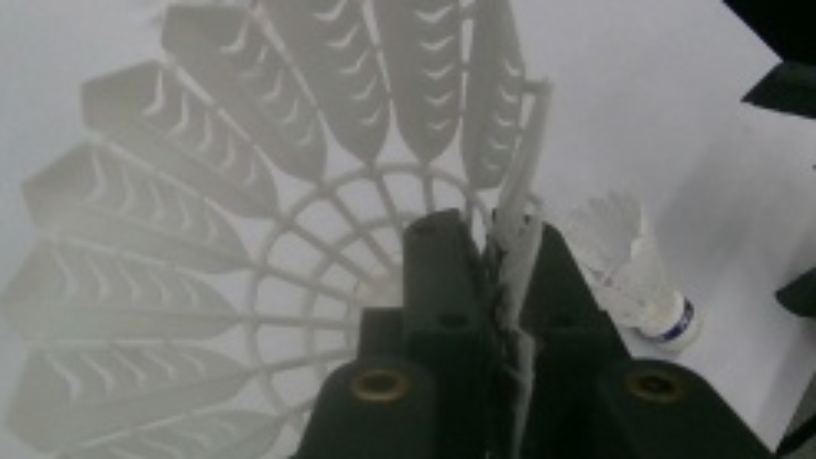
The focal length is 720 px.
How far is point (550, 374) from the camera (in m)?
0.077
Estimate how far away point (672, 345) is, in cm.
33.5
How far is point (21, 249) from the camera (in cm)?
26.0
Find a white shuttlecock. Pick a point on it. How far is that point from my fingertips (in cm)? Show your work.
Where the fingertips would meet: pixel (468, 275), depth ≈ 11.4 cm
White shuttlecock: pixel (665, 318), depth ≈ 32.7 cm
Forward = object depth - fingertip depth = 32.7 - 11.4 = 21.3 cm
Right of the fingertips ≈ 10.8 cm
Down from the fingertips ≈ 3.4 cm
Distance = √(forward² + right² + down²) = √(21.3² + 10.8² + 3.4²) = 24.1 cm
